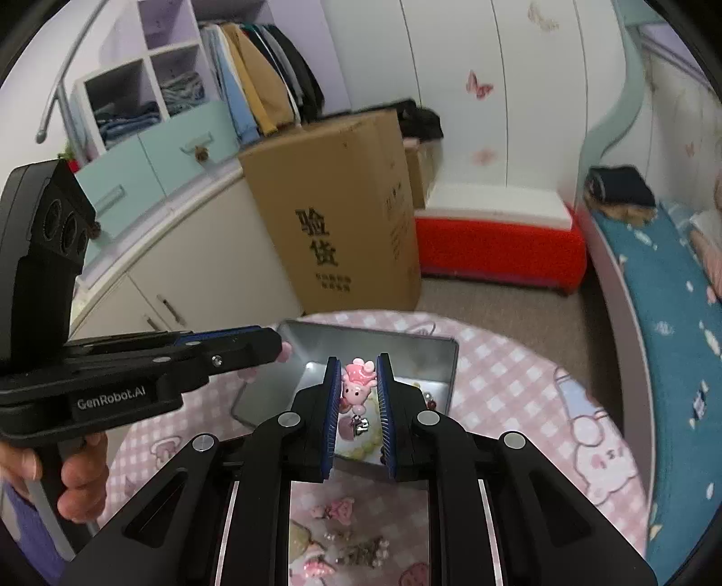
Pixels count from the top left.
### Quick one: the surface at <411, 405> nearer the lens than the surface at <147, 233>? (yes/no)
yes

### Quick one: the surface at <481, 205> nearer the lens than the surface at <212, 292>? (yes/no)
no

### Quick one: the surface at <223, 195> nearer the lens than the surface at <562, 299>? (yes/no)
yes

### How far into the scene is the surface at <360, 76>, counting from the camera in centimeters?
around 101.3 cm

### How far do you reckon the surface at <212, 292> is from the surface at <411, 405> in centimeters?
around 86.8 cm

